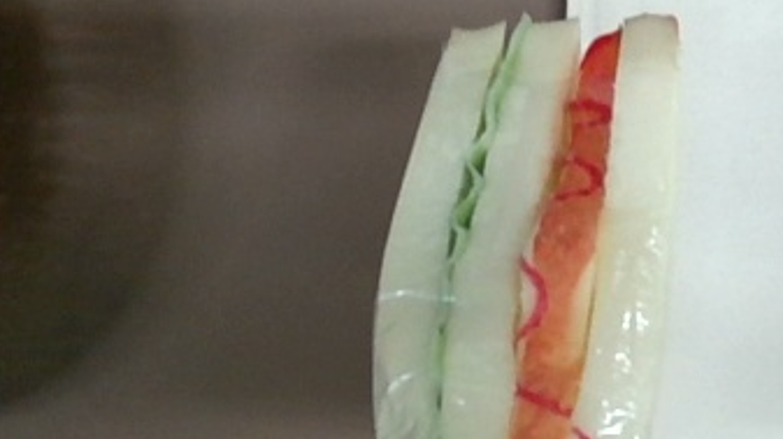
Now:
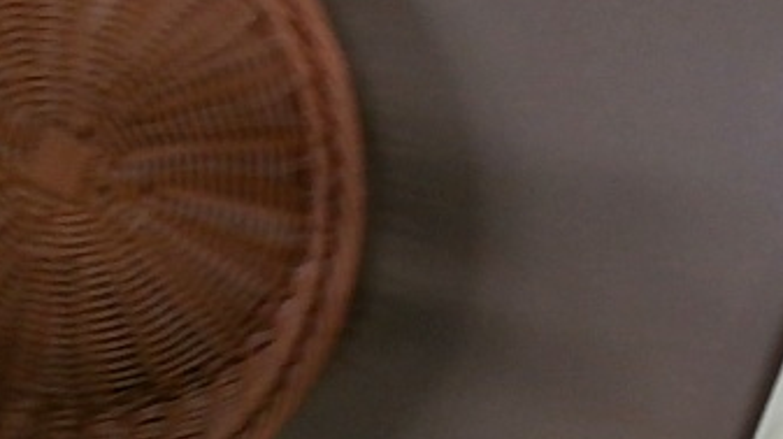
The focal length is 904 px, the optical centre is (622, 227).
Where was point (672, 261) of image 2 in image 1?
out of view
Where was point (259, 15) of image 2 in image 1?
out of view
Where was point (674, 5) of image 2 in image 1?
out of view
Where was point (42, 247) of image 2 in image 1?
out of view
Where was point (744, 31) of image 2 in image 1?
out of view
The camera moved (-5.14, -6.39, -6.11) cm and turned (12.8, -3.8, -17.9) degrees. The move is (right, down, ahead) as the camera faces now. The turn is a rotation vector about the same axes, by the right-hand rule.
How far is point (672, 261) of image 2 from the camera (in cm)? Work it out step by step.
Same point in image 1: out of view, so can't triangulate
Depth ≈ 38.3 cm
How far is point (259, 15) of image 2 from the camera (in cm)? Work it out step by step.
Same point in image 1: out of view, so can't triangulate
Depth ≈ 36.8 cm
